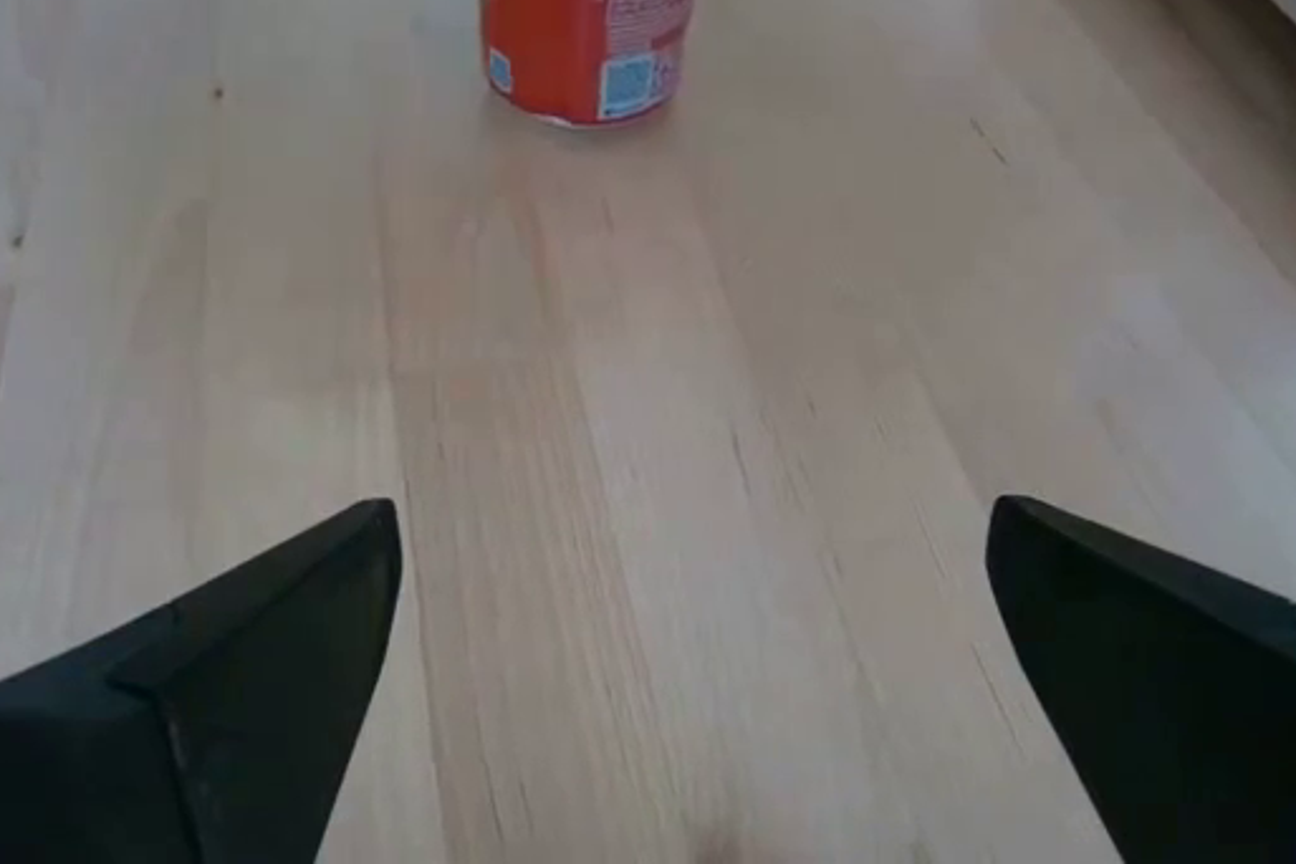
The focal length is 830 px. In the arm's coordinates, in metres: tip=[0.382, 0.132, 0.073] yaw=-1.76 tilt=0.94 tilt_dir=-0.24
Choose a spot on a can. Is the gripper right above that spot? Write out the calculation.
Can: pixel (587, 13)
Where the gripper would land: (636, 696)
Error right in the picture ≈ -0.016 m
Error up in the picture ≈ 0.178 m
Picture right, in the arm's axes = (cos(yaw), sin(yaw)) = (cos(-1.76), sin(-1.76)) = (-0.188, -0.982)
Picture up, in the arm's axes = (-sin(yaw), cos(yaw)) = (0.982, -0.188)
Move = error right * picture right + error up * picture up = -0.016 * (-0.188, -0.982) + 0.178 * (0.982, -0.188) = (0.178, -0.018) m
Goal = tip + move = (0.382, 0.132) + (0.178, -0.018) = (0.560, 0.114) m
Length of the move = sqrt(0.178^2 + (-0.018)^2) = 0.179 m
Lined up (within 0.02 m)? 0.179 >= 0.02, so no
